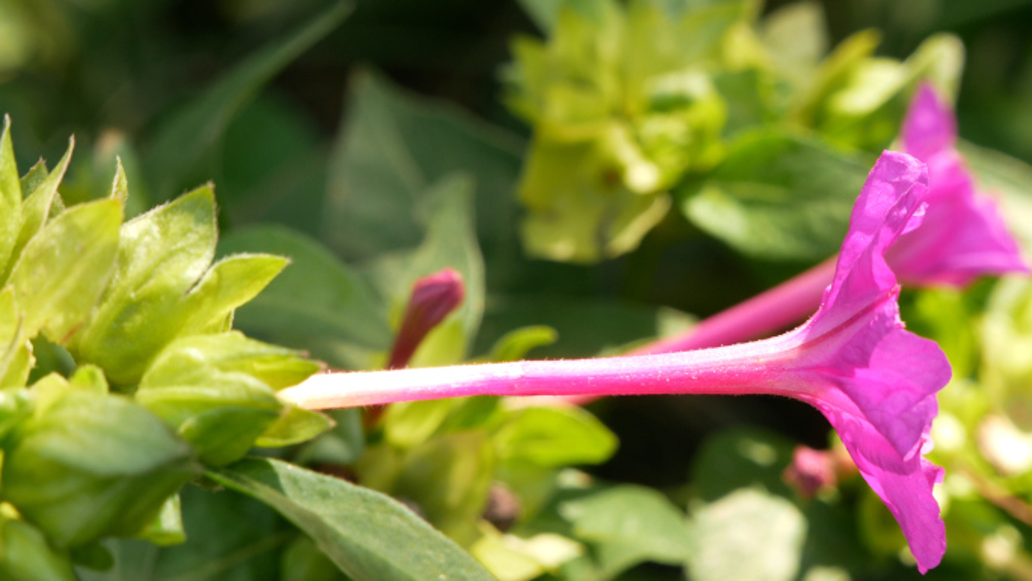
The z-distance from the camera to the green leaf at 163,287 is 10 centimeters.
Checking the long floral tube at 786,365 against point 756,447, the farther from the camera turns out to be point 756,447.
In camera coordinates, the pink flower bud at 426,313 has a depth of 11 centimeters.
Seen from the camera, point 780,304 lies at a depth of 13 centimeters.
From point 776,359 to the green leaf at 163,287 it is 4 centimeters.
